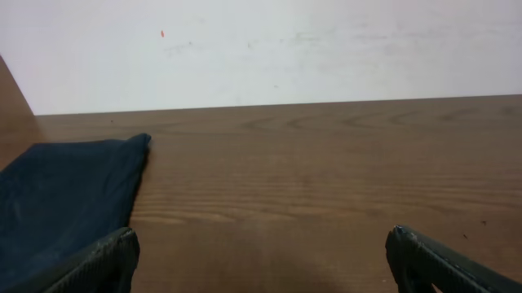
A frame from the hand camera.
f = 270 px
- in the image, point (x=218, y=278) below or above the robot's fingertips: below
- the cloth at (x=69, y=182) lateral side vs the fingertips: left
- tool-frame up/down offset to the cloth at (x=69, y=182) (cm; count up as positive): -13.8
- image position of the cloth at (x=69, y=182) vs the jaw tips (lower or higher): higher
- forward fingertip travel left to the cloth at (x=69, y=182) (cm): 24.1
